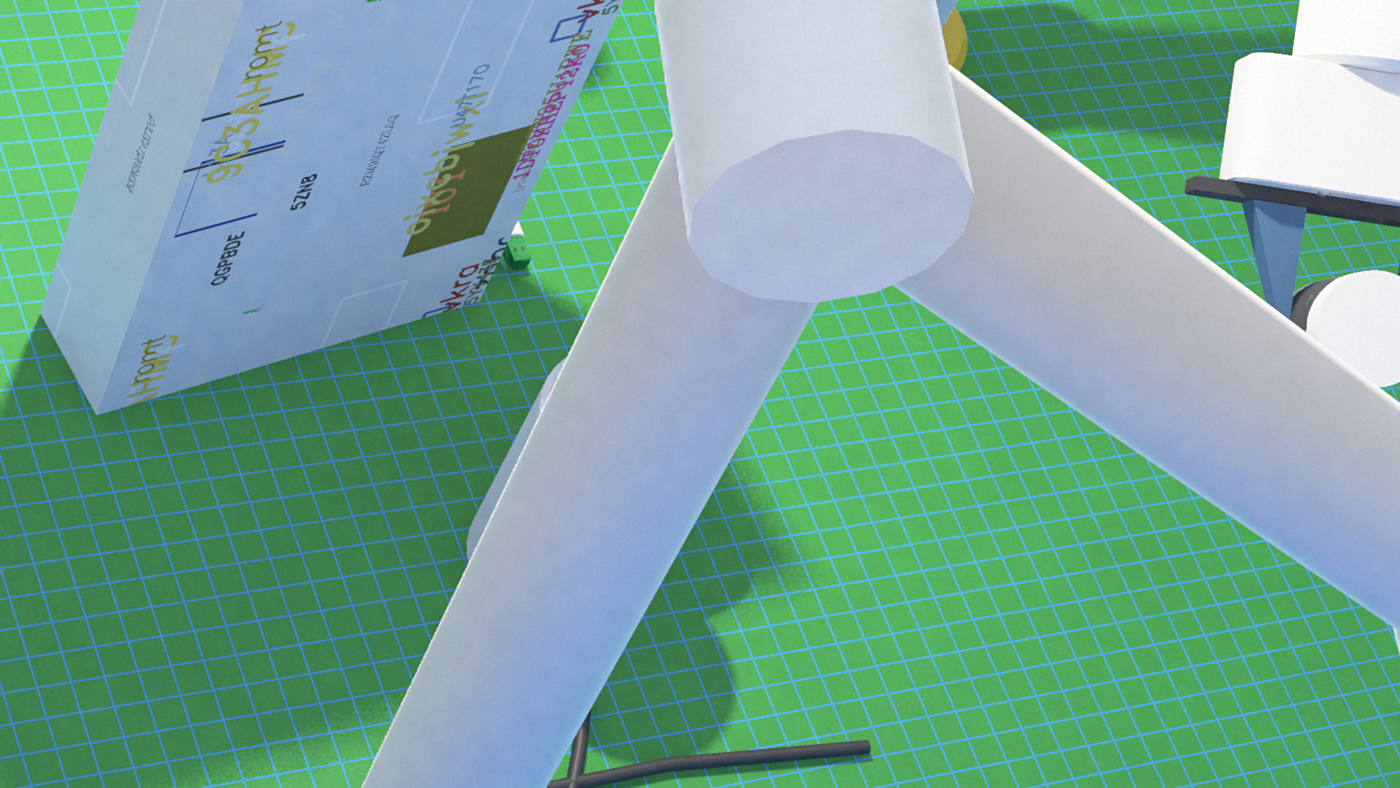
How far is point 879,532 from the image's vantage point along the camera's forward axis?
1.509 meters

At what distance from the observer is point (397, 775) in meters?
1.048

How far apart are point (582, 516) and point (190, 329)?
1.657 feet

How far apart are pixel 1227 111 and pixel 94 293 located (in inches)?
23.30

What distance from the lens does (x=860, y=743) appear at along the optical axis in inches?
56.65

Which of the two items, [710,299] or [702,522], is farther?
[702,522]

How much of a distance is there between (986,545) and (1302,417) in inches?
24.66

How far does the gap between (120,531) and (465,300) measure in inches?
7.47

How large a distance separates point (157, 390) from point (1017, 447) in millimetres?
374

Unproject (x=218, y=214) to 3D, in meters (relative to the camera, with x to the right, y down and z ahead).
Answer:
(-0.176, -0.066, 1.333)

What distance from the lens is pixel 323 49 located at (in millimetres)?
1274

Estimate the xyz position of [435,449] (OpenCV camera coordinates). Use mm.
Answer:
(-106, 22, 1459)

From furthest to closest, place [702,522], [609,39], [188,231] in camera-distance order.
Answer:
[609,39] → [702,522] → [188,231]

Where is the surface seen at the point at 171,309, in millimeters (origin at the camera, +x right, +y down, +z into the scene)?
(-199, -32, 1374)

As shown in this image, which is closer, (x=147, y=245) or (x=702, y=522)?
(x=147, y=245)

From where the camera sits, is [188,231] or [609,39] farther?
[609,39]

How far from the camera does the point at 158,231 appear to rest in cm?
132.4

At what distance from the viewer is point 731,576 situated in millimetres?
1472

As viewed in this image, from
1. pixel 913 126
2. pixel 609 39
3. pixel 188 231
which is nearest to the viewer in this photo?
pixel 913 126

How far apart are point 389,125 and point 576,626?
42.5 centimetres

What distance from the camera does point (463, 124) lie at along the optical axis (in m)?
1.373

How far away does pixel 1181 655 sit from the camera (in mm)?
1525

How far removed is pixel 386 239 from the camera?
1.418 m
